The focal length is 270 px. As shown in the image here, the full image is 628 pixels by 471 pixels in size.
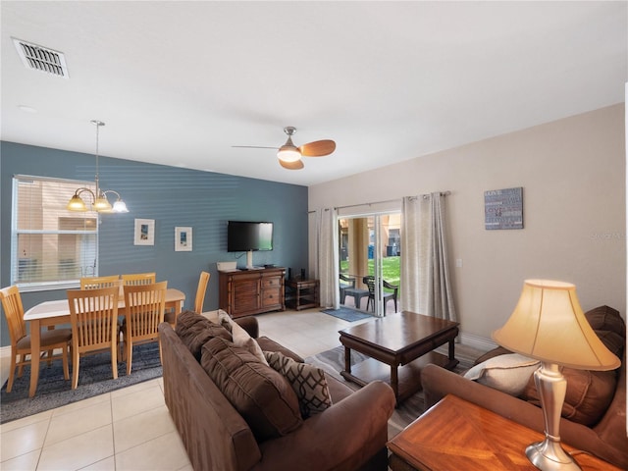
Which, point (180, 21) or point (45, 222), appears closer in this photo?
point (180, 21)

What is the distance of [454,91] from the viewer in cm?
233

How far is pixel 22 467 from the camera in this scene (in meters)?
1.75

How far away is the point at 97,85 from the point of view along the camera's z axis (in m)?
2.20

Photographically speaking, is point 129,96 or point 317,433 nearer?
point 317,433

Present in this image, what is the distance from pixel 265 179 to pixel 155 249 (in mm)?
2411

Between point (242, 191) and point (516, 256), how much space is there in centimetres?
450

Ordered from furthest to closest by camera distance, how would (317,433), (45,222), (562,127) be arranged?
(45,222) → (562,127) → (317,433)

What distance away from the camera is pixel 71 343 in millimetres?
2932

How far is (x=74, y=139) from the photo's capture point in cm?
338

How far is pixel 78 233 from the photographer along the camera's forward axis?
3.91 metres

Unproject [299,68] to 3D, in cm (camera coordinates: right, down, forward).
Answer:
(-10, -123, 200)

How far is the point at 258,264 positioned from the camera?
18.4ft

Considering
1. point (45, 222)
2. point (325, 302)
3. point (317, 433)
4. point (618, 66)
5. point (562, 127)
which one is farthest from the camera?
point (325, 302)

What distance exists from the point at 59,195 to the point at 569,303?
17.6 ft

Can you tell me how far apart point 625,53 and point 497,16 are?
1.15 m

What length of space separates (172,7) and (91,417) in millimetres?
3021

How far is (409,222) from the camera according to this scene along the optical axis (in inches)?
167

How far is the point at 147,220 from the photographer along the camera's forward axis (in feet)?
14.3

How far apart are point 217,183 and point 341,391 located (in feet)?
14.2

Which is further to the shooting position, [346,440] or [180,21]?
[180,21]

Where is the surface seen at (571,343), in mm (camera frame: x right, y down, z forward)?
(931, 392, 981)

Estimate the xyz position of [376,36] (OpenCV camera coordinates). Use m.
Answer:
(0.39, -1.24, 1.69)
